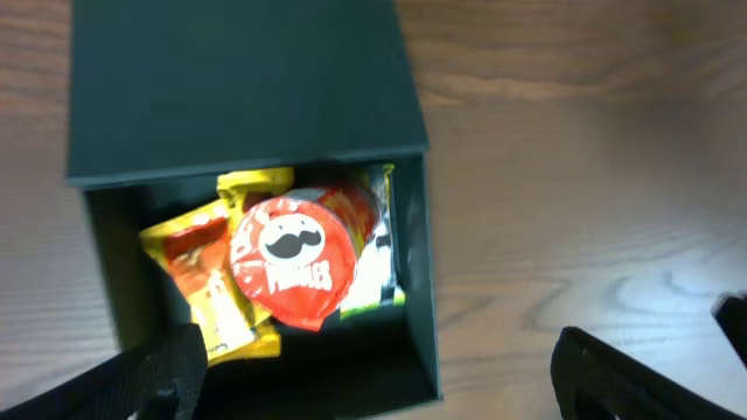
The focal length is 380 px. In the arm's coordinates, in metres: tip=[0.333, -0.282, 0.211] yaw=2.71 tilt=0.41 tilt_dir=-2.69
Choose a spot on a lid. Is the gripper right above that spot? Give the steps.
Lid: pixel (229, 85)
Spot straight below the gripper: (318, 245)
Gap right in the picture ≈ -0.046 m
Gap up in the picture ≈ 0.088 m
Picture right, in the arm's axes = (cos(yaw), sin(yaw)) = (cos(2.71), sin(2.71)) = (-0.908, 0.418)
Picture up, in the arm's axes = (-sin(yaw), cos(yaw)) = (-0.418, -0.908)
Move = gap right × picture right + gap up × picture up = -0.046 × (-0.908, 0.418) + 0.088 × (-0.418, -0.908) = (0.005, -0.099) m
Target = tip + move = (0.333, -0.282) + (0.005, -0.099) = (0.338, -0.381) m
Length of the move = √(0.005² + (-0.099)²) = 0.099 m
Lined up (within 0.02 m)? 0.099 ≥ 0.02, so no
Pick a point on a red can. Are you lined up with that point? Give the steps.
Red can: pixel (305, 231)
Spot straight below the gripper: (318, 245)
Gap right in the picture ≈ -0.006 m
Gap up in the picture ≈ 0.007 m
Picture right, in the arm's axes = (cos(yaw), sin(yaw)) = (cos(2.71), sin(2.71)) = (-0.908, 0.418)
Picture up, in the arm's axes = (-sin(yaw), cos(yaw)) = (-0.418, -0.908)
Move = gap right × picture right + gap up × picture up = -0.006 × (-0.908, 0.418) + 0.007 × (-0.418, -0.908) = (0.003, -0.009) m
Target = tip + move = (0.333, -0.282) + (0.003, -0.009) = (0.336, -0.291) m
Length of the move = √(0.003² + (-0.009)²) = 0.009 m
Lined up (within 0.02 m)? 0.009 < 0.02, so yes
